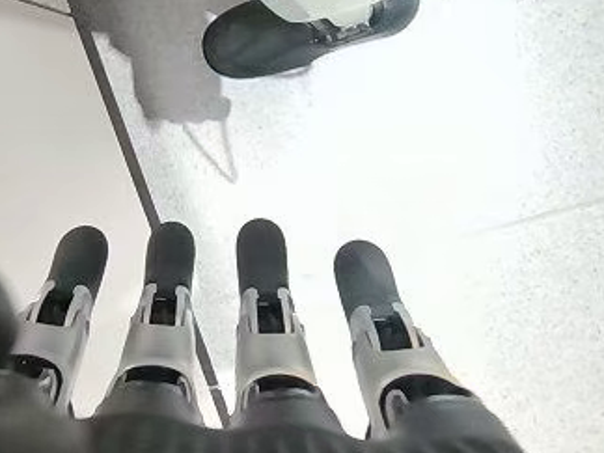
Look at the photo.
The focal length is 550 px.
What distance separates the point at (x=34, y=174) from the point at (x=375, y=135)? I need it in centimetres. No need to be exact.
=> 33 cm.
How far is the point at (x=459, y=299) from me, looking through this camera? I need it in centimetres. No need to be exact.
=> 57 cm.
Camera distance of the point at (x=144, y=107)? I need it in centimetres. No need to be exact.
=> 51 cm.
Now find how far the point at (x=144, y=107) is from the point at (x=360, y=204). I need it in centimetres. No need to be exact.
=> 22 cm.
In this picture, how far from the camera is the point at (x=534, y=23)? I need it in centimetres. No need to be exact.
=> 54 cm.
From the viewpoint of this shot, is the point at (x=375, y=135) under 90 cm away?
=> Yes.
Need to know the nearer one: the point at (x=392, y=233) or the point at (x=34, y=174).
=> The point at (x=34, y=174).
